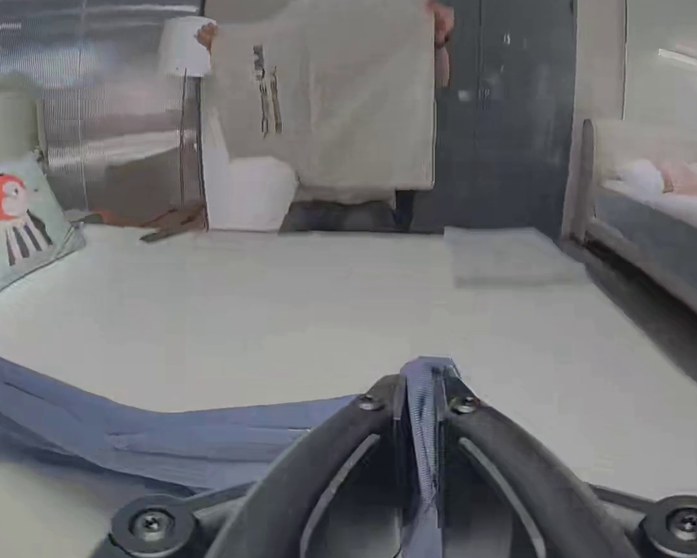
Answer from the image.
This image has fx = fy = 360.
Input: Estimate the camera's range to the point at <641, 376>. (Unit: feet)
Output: 1.3 ft
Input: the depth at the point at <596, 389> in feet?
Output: 1.3 ft
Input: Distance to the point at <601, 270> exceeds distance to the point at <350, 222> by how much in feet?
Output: 2.1 ft
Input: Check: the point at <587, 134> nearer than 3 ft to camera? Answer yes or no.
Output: no
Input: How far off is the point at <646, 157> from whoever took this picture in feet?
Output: 5.9 ft
